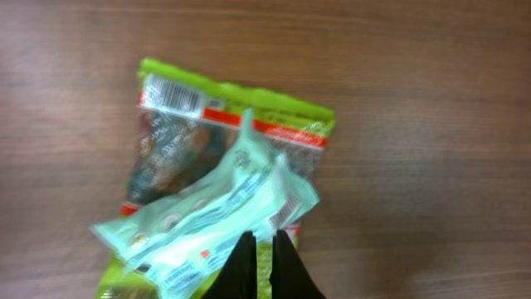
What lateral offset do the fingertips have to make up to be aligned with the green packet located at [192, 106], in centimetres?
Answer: left by 5.3 cm
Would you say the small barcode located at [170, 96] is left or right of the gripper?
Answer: left
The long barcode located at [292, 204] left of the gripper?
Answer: no
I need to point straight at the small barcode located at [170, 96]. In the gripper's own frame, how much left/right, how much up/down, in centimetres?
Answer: left by 6.8 cm and up by 2.2 cm
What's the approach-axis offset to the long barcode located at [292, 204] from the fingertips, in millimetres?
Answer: 57 mm
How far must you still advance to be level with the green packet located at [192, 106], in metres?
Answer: 0.118 m
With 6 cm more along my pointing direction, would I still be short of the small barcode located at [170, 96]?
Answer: yes
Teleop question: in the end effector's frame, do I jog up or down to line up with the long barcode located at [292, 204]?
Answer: down
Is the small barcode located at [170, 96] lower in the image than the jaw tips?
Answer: no
